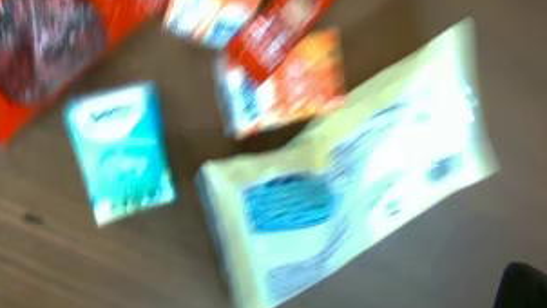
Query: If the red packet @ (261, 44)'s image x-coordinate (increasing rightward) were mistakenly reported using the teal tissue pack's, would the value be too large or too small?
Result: too small
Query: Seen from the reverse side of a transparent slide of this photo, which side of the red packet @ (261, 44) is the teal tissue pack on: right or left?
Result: right
